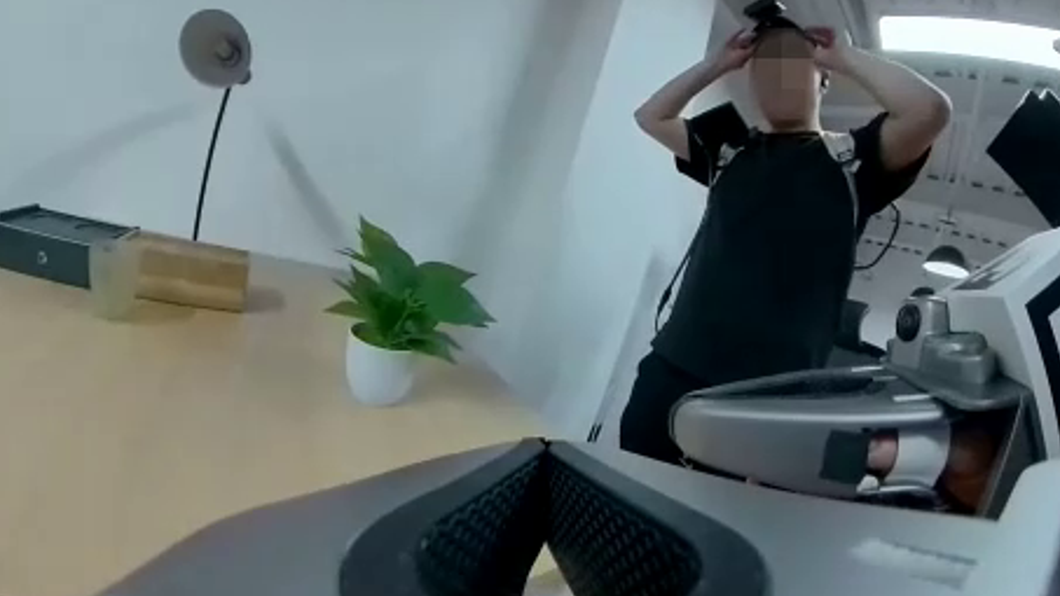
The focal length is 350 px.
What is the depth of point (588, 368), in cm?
133.8
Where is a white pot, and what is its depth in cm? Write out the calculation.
Position in the image: (380, 375)
Edges: (346, 364), (411, 385)
Span in pixels = √((411 - 346)² + (385 - 364)²) = 68 px
True span ≈ 8.0 cm
Distance from the camera = focal length × true span / span in pixels = 350 × 8.0 / 68 = 41.2 cm
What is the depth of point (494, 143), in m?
1.16
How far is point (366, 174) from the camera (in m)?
0.96
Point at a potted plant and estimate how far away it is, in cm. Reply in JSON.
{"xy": [401, 305], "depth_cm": 37.3}
